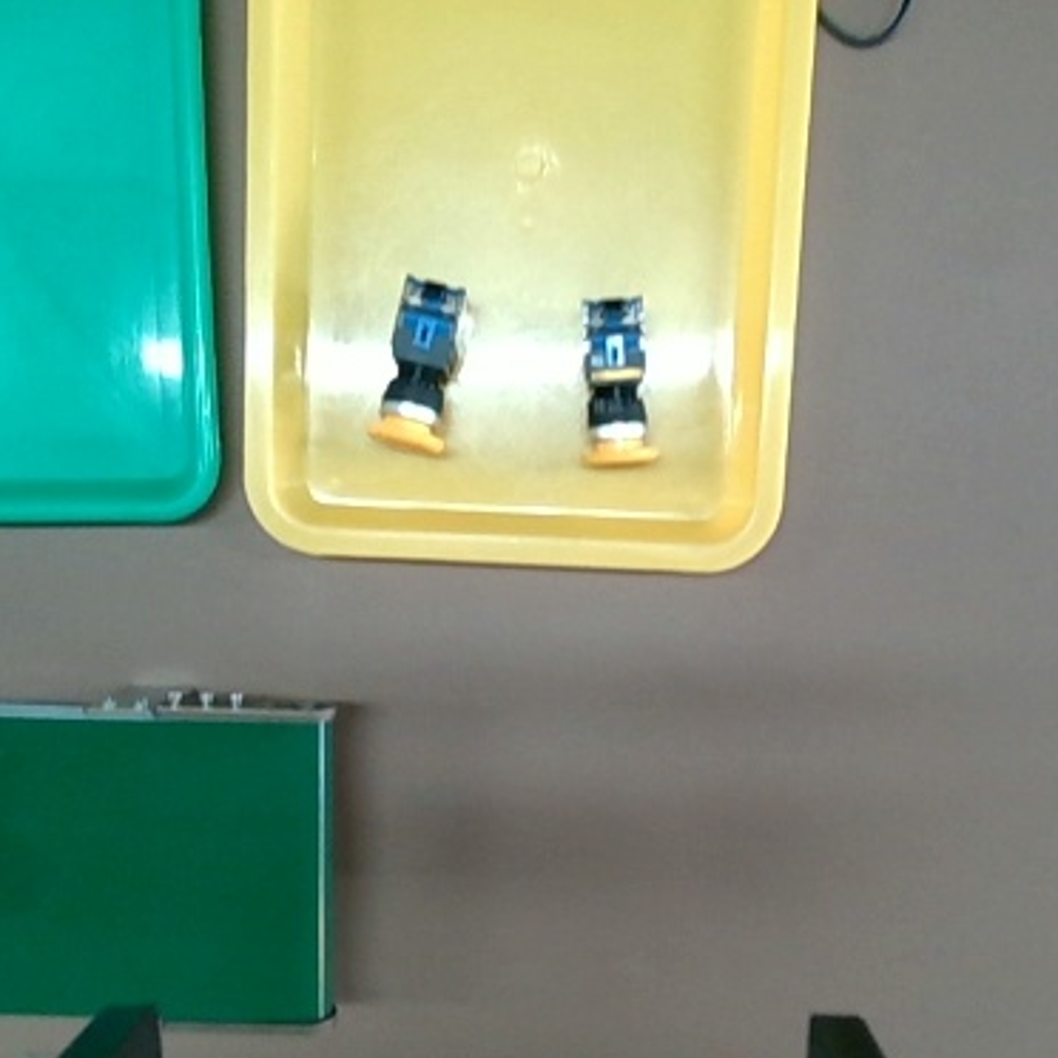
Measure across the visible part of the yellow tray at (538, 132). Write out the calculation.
Physical size ≈ 26.3 cm
Edges: (248, 253), (797, 264)
Size in the image = √((797 − 248)² + (264 − 253)²) = 549 px
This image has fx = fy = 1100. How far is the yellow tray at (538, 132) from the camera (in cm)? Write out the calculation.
Distance from the camera = focal length × physical size ÷ size in the image = 1100 × 26.3 ÷ 549 = 52.7 cm
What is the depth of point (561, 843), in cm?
59.4
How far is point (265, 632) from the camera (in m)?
0.576
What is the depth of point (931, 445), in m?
0.568
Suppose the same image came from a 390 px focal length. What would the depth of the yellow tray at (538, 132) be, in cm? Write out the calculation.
Distance from the camera = focal length × physical size ÷ size in the image = 390 × 26.3 ÷ 549 = 18.7 cm
